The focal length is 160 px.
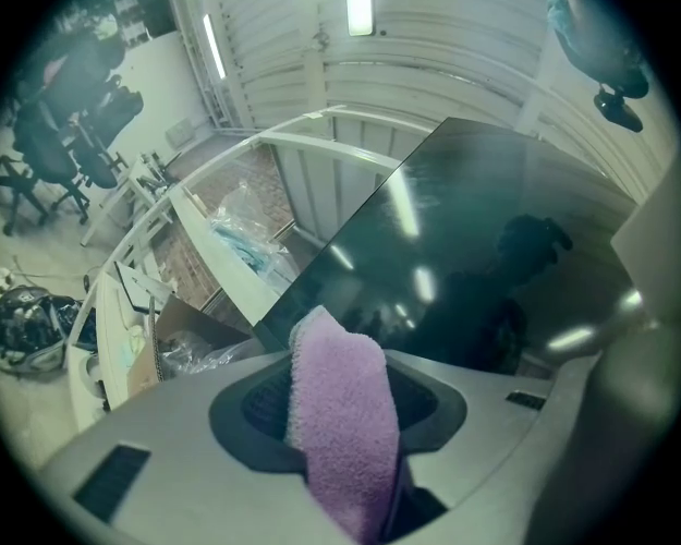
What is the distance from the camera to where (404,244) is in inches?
6.26

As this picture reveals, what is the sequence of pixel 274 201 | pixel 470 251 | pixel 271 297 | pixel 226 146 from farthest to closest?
pixel 226 146, pixel 274 201, pixel 271 297, pixel 470 251

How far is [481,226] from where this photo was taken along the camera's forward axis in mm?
153

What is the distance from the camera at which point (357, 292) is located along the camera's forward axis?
147 millimetres

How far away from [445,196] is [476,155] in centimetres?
17.6

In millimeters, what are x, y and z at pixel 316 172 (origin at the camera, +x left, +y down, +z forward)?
(93, -387, 576)

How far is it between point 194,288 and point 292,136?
3.947 feet

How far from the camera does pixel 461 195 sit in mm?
176

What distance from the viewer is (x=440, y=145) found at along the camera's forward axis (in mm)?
242

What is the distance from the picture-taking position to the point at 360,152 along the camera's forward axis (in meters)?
0.40

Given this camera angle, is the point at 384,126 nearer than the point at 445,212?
No

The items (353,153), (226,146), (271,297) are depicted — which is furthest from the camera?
(226,146)

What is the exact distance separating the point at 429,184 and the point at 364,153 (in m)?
0.29

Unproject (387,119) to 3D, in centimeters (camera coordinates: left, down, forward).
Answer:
(-22.2, -72.1, 58.7)

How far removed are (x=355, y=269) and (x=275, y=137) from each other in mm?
686

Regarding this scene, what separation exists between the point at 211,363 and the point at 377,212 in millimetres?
291

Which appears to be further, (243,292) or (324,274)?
(243,292)

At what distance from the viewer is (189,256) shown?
3.658ft

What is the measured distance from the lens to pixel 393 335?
125mm

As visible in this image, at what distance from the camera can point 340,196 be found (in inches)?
23.70

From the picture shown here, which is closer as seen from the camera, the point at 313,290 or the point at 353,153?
the point at 313,290

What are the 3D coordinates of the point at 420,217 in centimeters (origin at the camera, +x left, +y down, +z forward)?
(-9.0, -6.2, 17.0)

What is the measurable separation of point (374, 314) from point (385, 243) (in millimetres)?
73
